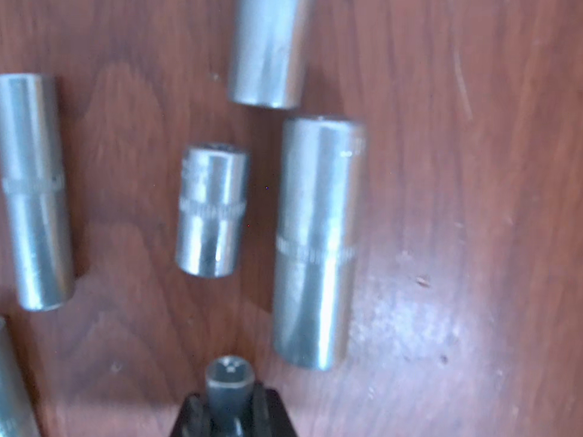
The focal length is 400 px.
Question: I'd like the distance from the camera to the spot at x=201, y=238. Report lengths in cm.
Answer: About 8.3 centimeters.

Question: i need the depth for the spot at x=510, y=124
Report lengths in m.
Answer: About 0.095 meters.

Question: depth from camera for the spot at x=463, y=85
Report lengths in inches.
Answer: About 3.6 inches.

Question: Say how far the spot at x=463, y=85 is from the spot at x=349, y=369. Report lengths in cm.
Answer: About 7.0 centimeters.

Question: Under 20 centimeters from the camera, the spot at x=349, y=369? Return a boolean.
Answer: True

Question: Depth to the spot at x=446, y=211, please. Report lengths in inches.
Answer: About 3.9 inches.

